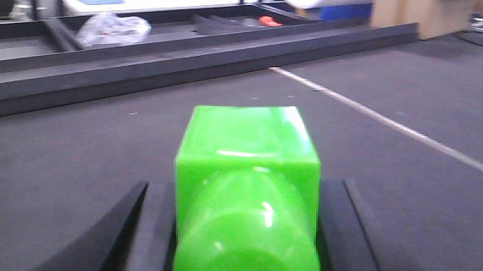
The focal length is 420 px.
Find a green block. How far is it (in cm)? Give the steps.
Position in the image: (247, 146)
Endpoints: (176, 208), (319, 208)
Apparent size = 319 - 176 = 143 px
True size ≈ 3.4 cm
Distance from the camera = focal length * true size / apparent size = 420 * 3.4 / 143 = 10.0 cm
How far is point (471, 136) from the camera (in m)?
0.928
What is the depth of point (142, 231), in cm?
10.2
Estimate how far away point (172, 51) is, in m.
1.333
